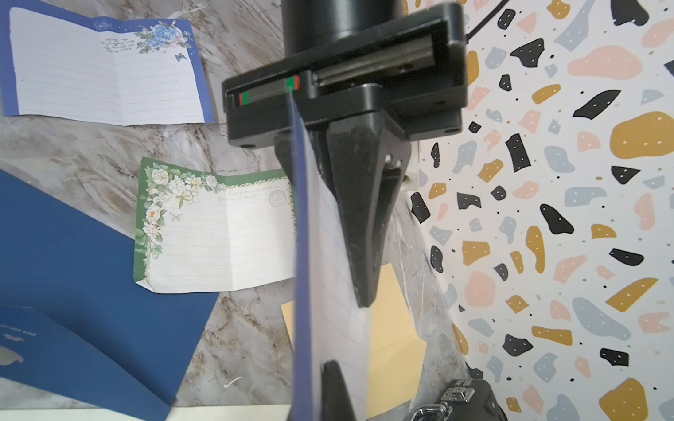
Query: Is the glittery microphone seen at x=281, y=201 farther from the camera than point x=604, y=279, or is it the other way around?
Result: no glittery microphone in this image
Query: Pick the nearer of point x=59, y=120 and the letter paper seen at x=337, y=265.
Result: the letter paper seen at x=337, y=265
